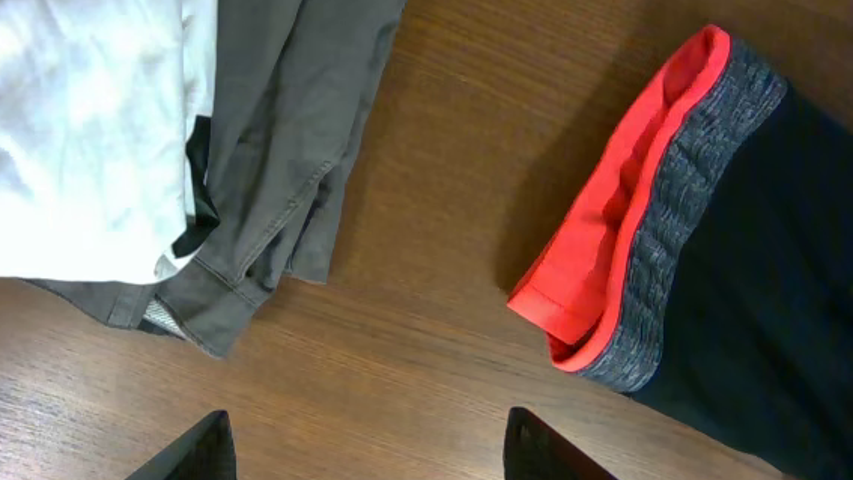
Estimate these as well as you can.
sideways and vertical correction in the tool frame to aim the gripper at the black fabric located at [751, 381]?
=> 0.220 meters right and 0.113 meters down.
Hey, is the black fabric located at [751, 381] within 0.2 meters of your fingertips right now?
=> No.
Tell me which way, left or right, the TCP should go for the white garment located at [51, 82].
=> Left.
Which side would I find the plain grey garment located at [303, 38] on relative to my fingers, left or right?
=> Left.
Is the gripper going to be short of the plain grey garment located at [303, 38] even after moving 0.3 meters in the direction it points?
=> No.
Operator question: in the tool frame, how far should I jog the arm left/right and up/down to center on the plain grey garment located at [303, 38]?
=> 0.035 meters left and 0.066 meters up.
